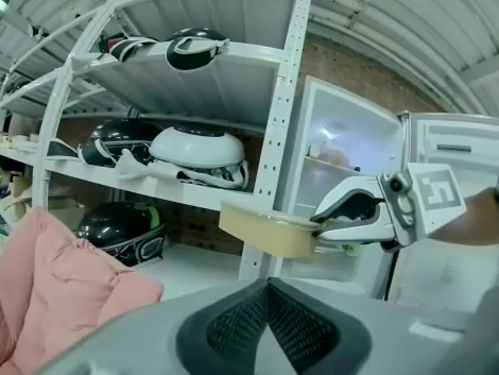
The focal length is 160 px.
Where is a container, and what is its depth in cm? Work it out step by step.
Pixel: (265, 232)
Edge pixels: (262, 251), (272, 213)
Span in pixels = √((272 − 262)² + (251 − 213)²) = 39 px
Real span ≈ 4.8 cm
Distance from the camera = focal length × real span ÷ span in pixels = 160 × 4.8 ÷ 39 = 19.7 cm
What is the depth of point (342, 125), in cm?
69.1
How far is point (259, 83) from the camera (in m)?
0.489
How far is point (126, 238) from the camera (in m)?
0.546
